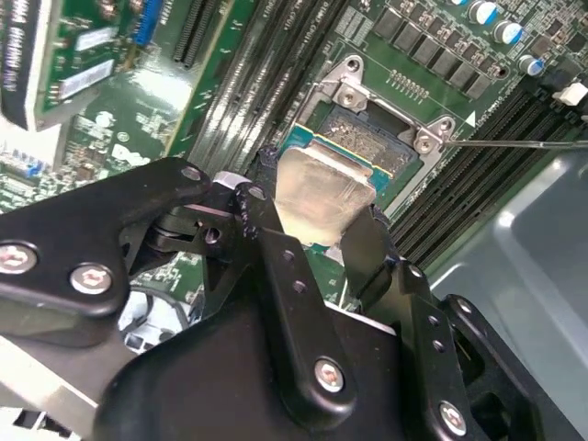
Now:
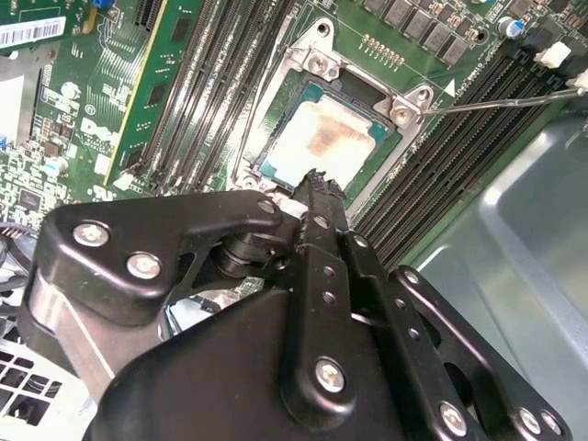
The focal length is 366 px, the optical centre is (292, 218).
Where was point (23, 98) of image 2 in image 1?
[62, 128]
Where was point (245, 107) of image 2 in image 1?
[275, 136]
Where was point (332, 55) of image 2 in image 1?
[361, 89]
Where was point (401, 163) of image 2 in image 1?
[421, 188]
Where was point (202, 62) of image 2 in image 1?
[236, 95]
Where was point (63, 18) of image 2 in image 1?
[111, 61]
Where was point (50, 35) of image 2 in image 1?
[99, 78]
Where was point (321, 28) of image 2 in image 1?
[351, 64]
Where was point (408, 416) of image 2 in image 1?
on the gripper
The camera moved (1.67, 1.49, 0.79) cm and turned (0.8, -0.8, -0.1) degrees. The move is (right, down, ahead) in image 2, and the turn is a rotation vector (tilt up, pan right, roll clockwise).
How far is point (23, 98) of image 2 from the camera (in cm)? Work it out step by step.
Match in image 1: (62, 128)
Lens distortion: small
Corrected for the turn = (62, 128) rotated by (-0.8, 0.8, 0.1) degrees = (70, 134)
Shift in x = 70 − 23 = 47 px
Pixels from centre = 70 − 292 = -222 px
Depth = (focal length × move right − pixels from centre × move ahead) / shift = (366 × 1.67 − (-222) × 0.79) / 47 = (611.22 − (-175.38)) / 47 = 786.6 / 47 = 16.7 cm
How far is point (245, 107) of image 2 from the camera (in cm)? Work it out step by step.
Match in image 1: (275, 136)
Lens distortion: small
Corrected for the turn = (275, 136) rotated by (-0.8, 0.8, 0.1) degrees = (280, 141)
Shift in x = 280 − 245 = 35 px
Pixels from centre = 280 − 292 = -12 px
Depth = (focal length × move right − pixels from centre × move ahead) / shift = (366 × 1.67 − (-12) × 0.79) / 35 = (611.22 − (-9.48)) / 35 = 620.7 / 35 = 17.7 cm
